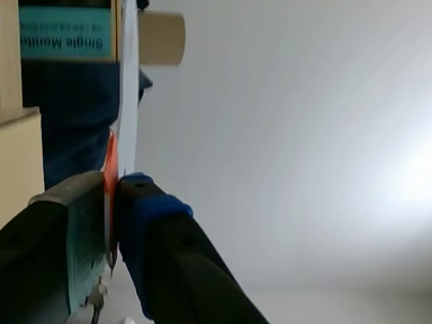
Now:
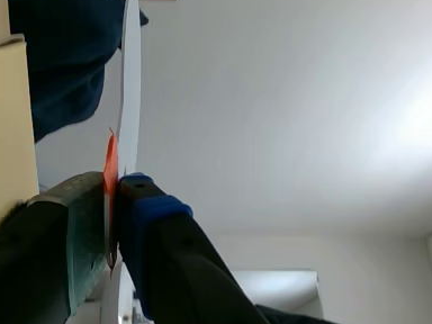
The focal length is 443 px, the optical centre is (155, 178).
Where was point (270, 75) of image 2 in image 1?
[270, 133]
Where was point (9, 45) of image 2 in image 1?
[26, 118]
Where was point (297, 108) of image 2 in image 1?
[298, 164]
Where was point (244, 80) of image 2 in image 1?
[245, 138]
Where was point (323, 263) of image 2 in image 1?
[331, 322]
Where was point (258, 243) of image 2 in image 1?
[263, 300]
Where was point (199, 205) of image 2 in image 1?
hidden
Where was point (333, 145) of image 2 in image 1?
[335, 201]
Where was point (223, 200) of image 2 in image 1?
[227, 256]
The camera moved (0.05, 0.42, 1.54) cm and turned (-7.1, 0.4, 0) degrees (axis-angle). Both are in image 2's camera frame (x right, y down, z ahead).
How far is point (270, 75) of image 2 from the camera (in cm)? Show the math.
Same point in image 1: (270, 133)
Lens distortion: small
Without the rotation = (270, 133) rotated by (7.1, -0.4, 0) degrees = (269, 77)
Disparity in y = 77 − 75 = 2 px, too small to triangulate
Estimated depth ≈ 142.0 cm
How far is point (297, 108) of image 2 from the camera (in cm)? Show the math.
Same point in image 1: (298, 164)
Lens distortion: small
Without the rotation = (298, 164) rotated by (7.1, -0.4, 0) degrees = (296, 109)
Disparity in x = 296 − 297 = -1 px, too small to triangulate
Estimated depth ≈ 156.8 cm
